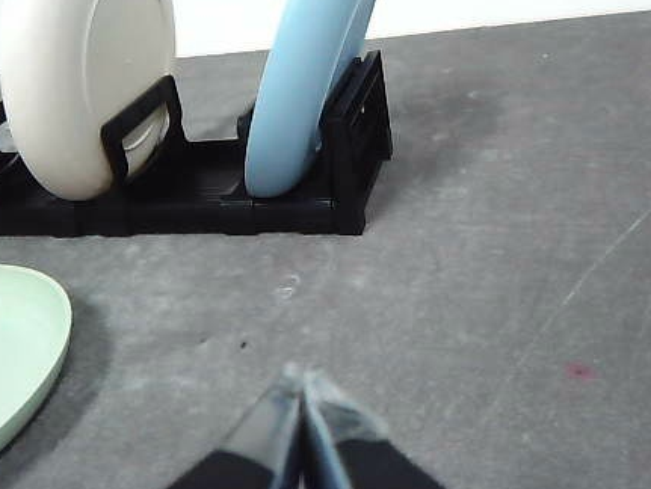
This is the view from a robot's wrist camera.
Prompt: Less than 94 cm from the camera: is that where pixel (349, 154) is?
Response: Yes.

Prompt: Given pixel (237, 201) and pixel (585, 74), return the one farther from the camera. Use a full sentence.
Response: Measured from the camera, the farther of pixel (237, 201) and pixel (585, 74) is pixel (585, 74).

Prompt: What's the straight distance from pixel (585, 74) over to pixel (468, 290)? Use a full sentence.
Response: In the real scene, pixel (585, 74) and pixel (468, 290) are separated by 30.5 cm, point to point.

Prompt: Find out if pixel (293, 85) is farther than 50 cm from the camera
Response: No.

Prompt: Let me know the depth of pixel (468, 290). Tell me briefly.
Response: The depth of pixel (468, 290) is 35.2 cm.

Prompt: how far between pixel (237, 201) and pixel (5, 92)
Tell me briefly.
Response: The estimated distance from pixel (5, 92) to pixel (237, 201) is 14.6 cm.

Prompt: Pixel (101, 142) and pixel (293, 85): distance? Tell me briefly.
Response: The distance of pixel (101, 142) from pixel (293, 85) is about 15.4 cm.

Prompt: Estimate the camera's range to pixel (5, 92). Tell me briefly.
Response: The photo places pixel (5, 92) at a depth of 37.7 cm.

